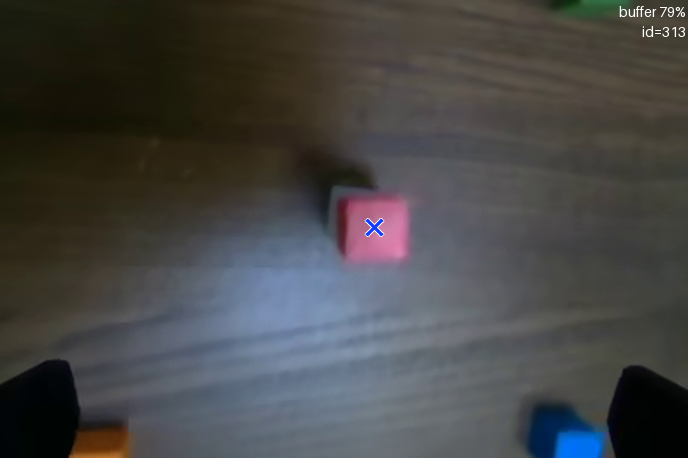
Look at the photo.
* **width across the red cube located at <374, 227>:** 3.1 centimeters
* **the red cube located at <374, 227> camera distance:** 24.2 centimeters
